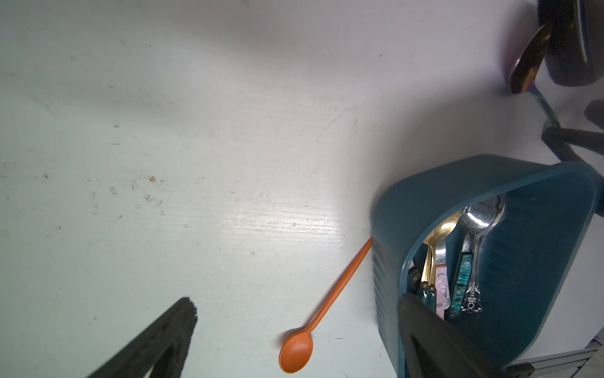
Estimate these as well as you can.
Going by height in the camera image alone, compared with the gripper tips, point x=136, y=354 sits lower.
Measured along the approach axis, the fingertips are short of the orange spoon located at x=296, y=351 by 8 centimeters.
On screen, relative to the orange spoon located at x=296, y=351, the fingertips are higher.
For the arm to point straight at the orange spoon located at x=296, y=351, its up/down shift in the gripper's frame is 19 centimeters down.
